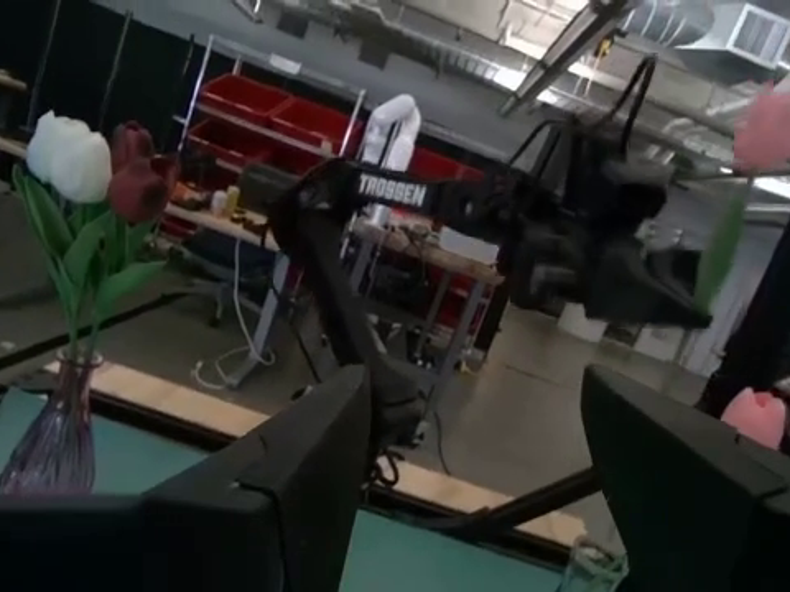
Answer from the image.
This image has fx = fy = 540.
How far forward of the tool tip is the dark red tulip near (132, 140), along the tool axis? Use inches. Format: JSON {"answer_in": 11.1}
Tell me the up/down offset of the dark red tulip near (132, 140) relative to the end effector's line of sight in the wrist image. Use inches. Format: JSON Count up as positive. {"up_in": 1.4}
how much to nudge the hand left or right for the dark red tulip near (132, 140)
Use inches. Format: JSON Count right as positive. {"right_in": -8.6}
